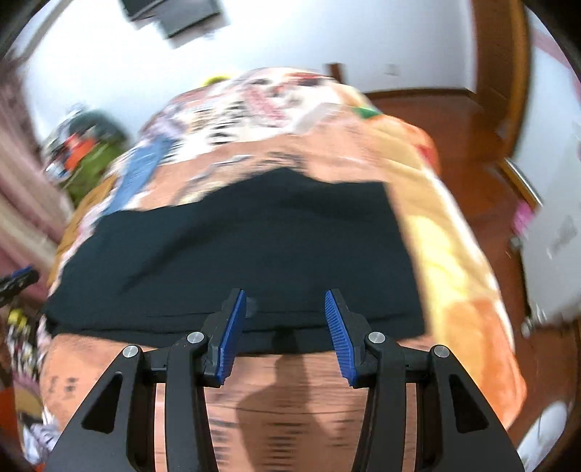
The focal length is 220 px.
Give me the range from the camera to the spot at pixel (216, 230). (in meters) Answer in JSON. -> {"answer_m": 0.23}
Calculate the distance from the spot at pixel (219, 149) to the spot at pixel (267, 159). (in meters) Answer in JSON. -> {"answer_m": 0.12}
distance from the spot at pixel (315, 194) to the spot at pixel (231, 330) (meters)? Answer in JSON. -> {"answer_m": 0.19}
